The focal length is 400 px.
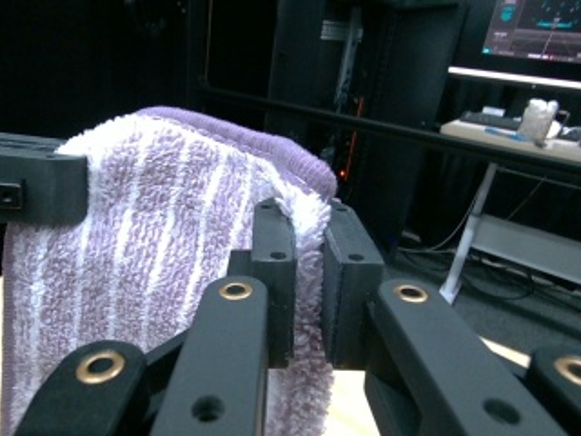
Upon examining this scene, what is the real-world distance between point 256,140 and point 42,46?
128.4 cm

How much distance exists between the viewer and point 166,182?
0.12 meters

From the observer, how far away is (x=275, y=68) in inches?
55.96

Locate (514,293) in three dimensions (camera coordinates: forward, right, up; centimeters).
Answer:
(178.3, 98.2, -33.1)

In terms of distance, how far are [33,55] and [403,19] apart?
137.5 centimetres

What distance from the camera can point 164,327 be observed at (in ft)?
0.38

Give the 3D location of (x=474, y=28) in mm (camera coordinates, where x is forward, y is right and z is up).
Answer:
(1391, 634, 656)

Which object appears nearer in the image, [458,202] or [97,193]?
[97,193]

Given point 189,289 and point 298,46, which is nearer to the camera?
point 189,289

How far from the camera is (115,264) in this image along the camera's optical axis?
4.75 inches

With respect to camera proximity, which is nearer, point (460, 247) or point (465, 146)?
point (465, 146)

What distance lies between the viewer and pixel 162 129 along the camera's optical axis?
0.414 feet

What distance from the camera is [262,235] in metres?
0.09

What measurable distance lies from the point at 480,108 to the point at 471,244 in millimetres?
683

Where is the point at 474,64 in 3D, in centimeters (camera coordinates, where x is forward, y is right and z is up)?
(142.6, 64.9, 54.3)

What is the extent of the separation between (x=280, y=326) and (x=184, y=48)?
1470 mm

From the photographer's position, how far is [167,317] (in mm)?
115

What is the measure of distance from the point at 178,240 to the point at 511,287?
6.584ft

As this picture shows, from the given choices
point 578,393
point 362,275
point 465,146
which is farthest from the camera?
point 465,146

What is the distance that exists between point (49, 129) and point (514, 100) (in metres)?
1.60

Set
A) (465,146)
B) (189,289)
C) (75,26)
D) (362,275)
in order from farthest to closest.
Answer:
(75,26), (465,146), (189,289), (362,275)

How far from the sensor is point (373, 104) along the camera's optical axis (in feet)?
6.01

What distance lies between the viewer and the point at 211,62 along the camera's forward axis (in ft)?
4.70
